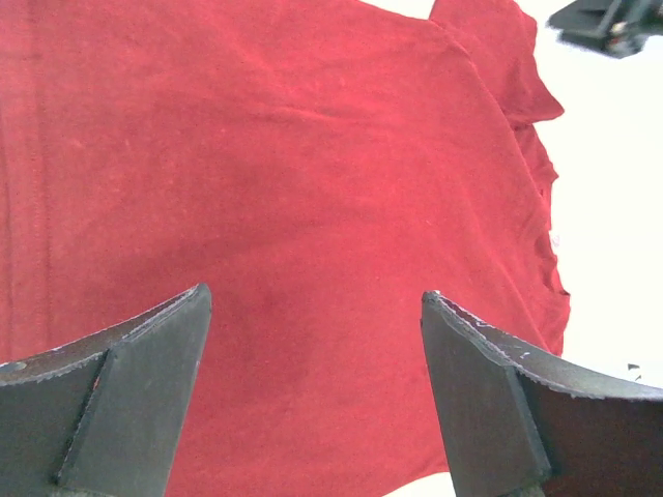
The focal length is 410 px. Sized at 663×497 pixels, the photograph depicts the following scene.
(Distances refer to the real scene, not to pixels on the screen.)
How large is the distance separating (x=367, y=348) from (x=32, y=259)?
0.265 metres

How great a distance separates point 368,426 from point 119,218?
0.898 ft

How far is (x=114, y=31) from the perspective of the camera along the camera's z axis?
26.9 centimetres

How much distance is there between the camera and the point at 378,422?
0.379 meters

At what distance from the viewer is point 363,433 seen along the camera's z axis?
1.211ft

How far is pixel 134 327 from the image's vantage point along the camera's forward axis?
101 mm

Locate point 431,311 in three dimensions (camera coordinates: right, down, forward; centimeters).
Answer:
(3.4, 2.0, 13.5)

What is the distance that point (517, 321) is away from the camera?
507mm

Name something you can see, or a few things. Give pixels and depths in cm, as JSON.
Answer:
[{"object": "red cloth", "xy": [290, 176], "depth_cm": 33.9}]

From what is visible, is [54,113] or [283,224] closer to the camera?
[54,113]

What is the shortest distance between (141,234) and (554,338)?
1.731ft

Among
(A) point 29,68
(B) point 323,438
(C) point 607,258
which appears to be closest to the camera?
(A) point 29,68

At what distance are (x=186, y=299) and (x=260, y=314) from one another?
19.7cm

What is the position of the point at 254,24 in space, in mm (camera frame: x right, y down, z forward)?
(-61, -183, 324)

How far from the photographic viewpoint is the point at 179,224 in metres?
0.289

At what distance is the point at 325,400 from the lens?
348 millimetres

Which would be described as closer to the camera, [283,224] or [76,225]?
[76,225]

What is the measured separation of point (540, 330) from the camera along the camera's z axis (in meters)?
0.535
